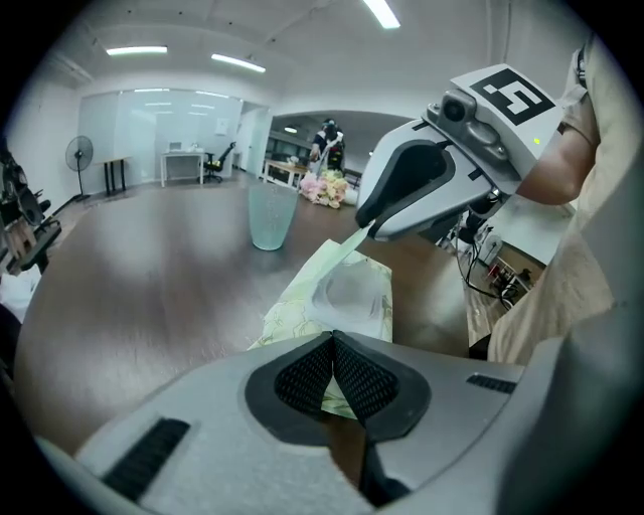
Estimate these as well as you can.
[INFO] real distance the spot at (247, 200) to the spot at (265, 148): 4823 mm
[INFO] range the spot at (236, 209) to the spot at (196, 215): 101 mm
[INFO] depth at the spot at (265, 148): 3759 mm
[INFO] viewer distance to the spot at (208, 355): 97 mm
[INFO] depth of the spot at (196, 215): 267 mm
